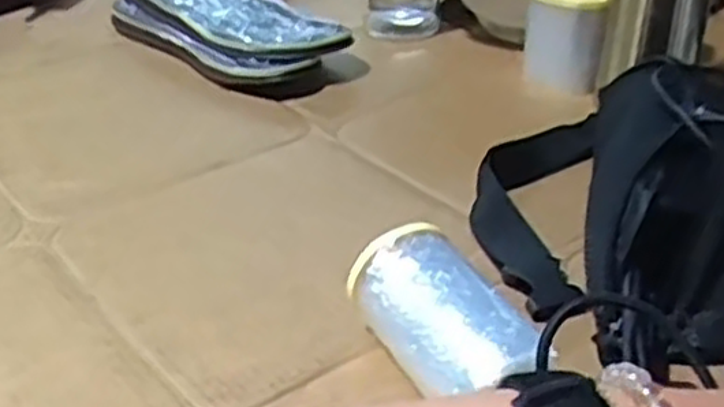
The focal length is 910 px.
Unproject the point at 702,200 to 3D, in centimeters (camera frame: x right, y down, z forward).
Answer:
(19.2, -0.2, 50.8)

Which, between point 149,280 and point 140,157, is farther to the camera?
point 140,157

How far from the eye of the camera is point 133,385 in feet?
1.577

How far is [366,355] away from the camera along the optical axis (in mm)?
498

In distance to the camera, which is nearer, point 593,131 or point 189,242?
point 189,242

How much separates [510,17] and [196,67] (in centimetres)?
29.8

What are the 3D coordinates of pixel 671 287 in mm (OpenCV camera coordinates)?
(171, 46, 497)

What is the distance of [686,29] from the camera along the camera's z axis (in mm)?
811

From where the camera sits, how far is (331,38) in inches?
31.33

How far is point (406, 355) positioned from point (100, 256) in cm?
23.6

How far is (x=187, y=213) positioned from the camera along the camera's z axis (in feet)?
2.087

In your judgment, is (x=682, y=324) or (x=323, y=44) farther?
(x=323, y=44)

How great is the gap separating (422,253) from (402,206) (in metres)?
0.167

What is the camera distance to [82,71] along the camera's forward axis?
0.840 m

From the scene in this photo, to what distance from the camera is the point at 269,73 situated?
0.791m

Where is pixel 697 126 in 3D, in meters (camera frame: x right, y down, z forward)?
(0.197, -0.045, 0.529)

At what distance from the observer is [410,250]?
483mm

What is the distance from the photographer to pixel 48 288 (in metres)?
0.561

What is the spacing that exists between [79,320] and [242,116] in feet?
0.901

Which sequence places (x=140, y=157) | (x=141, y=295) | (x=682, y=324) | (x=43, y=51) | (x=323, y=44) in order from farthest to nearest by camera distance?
(x=43, y=51) > (x=323, y=44) > (x=140, y=157) > (x=141, y=295) > (x=682, y=324)

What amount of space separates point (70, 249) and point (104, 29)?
372mm

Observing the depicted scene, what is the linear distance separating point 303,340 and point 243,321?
4.4 centimetres

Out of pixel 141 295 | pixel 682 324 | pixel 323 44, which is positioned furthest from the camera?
pixel 323 44
